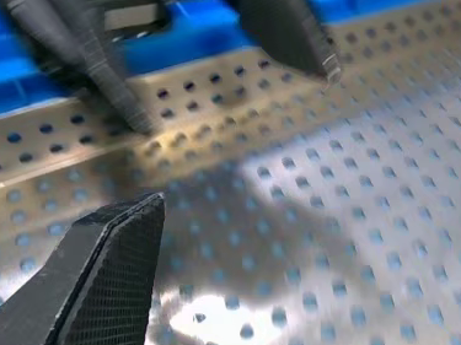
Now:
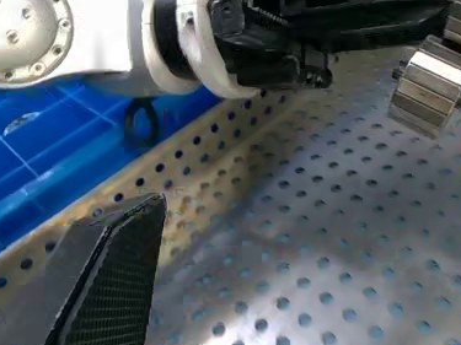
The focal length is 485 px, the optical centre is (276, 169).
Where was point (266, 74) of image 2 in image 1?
moved
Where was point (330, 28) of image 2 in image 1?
moved
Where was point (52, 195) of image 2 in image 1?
hidden
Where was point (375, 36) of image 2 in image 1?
moved
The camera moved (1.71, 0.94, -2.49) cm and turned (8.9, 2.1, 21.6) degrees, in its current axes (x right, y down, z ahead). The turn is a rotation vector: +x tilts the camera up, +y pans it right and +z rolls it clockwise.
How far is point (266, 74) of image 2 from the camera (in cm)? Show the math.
Same point in image 1: it moved, so can't triangulate
Estimated depth: about 19.0 cm
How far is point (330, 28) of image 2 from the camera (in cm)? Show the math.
Same point in image 1: it moved, so can't triangulate
Estimated depth: about 17.1 cm
